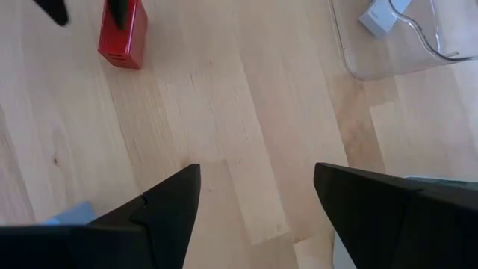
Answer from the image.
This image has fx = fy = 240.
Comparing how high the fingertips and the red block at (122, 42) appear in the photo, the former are lower.
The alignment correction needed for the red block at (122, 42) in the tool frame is 11.0 centimeters to the left and 5.7 centimeters up.
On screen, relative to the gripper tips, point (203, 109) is higher.
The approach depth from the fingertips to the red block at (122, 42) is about 12.4 centimeters.
